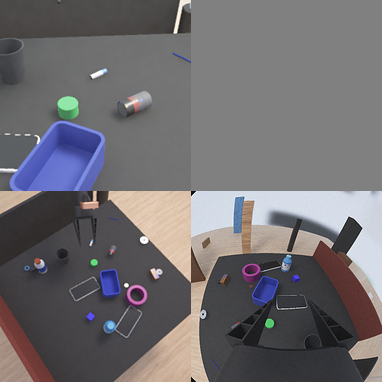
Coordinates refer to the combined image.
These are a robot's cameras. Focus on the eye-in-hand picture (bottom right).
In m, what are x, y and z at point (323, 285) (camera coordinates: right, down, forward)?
(0.262, -0.007, 0.559)

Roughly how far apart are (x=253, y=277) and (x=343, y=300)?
0.611 m

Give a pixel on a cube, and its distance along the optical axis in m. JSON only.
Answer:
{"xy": [295, 278], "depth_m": 0.490}

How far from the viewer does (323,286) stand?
555 mm

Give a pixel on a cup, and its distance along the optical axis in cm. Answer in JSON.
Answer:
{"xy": [310, 341], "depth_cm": 29.8}

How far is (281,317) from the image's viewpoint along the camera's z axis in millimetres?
364

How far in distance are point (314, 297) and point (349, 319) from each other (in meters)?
0.311

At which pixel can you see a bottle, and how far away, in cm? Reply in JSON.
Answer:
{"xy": [286, 264], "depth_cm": 49.7}

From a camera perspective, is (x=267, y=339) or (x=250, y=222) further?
(x=250, y=222)

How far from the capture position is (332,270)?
0.583 metres

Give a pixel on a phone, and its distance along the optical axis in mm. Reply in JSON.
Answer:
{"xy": [291, 302], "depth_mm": 414}

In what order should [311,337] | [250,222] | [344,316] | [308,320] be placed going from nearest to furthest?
[311,337] → [308,320] → [344,316] → [250,222]

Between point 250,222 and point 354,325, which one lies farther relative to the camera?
point 250,222

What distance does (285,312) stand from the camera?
38.3cm

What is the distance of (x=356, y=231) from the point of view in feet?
3.715

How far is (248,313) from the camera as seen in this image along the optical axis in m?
0.337

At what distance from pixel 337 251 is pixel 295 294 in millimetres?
1818

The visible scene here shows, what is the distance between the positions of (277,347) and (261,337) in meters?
0.073

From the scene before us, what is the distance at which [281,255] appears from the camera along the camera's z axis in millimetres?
668

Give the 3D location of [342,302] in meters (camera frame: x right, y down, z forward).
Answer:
(0.407, 0.115, 0.505)

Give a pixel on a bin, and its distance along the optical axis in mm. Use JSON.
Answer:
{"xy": [265, 290], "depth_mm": 427}

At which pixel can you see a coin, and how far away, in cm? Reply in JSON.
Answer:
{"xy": [250, 285], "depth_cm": 42.5}

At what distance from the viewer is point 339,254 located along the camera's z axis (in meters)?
1.219
